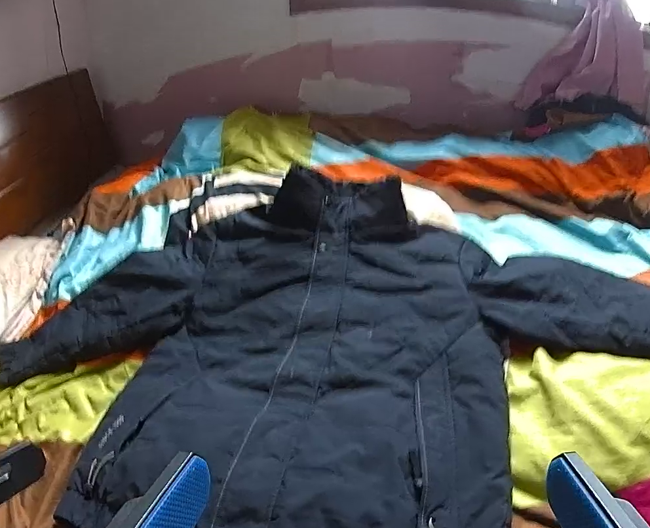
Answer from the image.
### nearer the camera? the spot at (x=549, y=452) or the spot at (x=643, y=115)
the spot at (x=549, y=452)

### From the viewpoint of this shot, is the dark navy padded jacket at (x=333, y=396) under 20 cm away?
no

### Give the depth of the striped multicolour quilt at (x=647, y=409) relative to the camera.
about 34.8 cm

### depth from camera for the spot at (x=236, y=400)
about 43.5 cm

